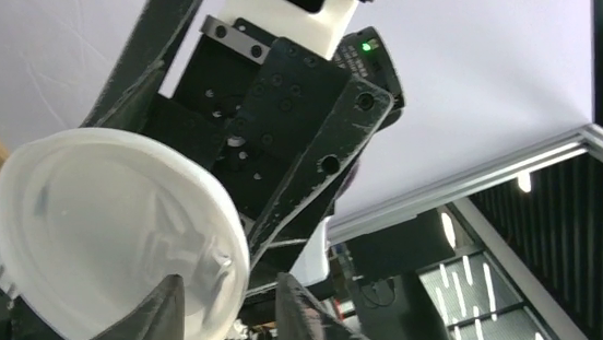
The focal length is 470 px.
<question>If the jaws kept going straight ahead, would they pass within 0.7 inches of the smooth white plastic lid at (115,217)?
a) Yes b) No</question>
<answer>b</answer>
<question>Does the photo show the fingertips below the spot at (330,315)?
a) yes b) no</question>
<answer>b</answer>
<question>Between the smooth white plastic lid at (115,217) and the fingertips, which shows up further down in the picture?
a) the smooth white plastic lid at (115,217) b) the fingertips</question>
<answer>b</answer>
